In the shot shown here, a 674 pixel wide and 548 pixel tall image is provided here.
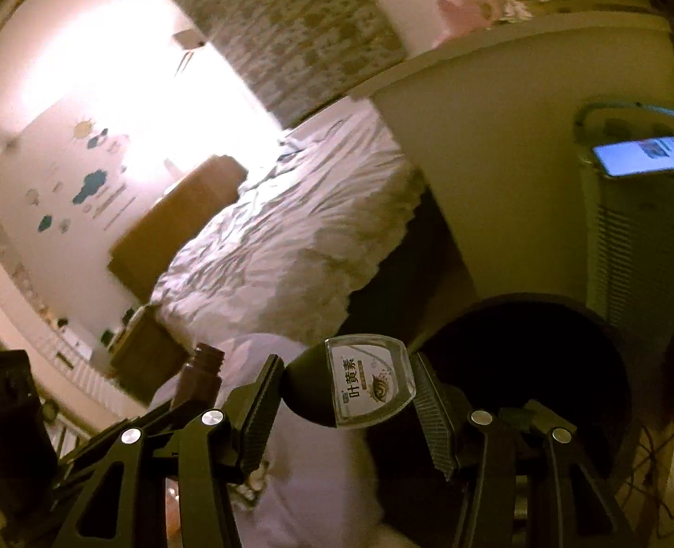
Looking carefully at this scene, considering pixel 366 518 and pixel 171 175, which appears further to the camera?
pixel 171 175

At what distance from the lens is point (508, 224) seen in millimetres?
489

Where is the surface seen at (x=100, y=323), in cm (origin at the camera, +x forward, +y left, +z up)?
(177.2, 197.4, -36.9)

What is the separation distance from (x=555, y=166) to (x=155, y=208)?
2.66 meters

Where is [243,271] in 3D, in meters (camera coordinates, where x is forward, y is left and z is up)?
(1.013, 0.341, 0.013)

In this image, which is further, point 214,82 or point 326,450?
point 214,82

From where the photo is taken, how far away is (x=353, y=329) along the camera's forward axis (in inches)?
27.55

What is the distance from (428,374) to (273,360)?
2.43 inches

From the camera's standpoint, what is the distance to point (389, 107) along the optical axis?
442 mm

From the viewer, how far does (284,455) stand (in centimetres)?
22.6

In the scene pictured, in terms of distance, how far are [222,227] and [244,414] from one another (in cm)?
230.8

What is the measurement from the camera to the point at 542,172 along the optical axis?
1.212 ft

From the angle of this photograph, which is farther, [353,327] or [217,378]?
[353,327]

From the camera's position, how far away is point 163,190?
225.5 centimetres

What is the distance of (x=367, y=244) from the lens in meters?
0.77

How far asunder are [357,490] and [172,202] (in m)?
2.66

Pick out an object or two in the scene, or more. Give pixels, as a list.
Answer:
- clear labelled cap [351, 383]

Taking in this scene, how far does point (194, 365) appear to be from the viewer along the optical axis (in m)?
0.14
